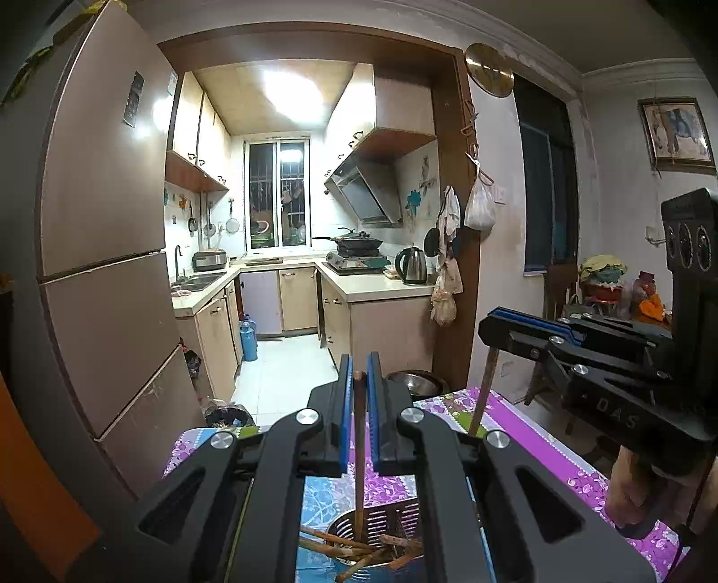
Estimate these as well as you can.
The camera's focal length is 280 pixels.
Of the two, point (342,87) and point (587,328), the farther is point (342,87).
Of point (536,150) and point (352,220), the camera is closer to point (536,150).
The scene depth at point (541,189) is 1.36 meters.
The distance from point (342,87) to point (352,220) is 1.51 meters.
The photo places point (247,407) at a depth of 1.64 meters.
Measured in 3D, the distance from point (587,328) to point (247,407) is 1.91 meters.
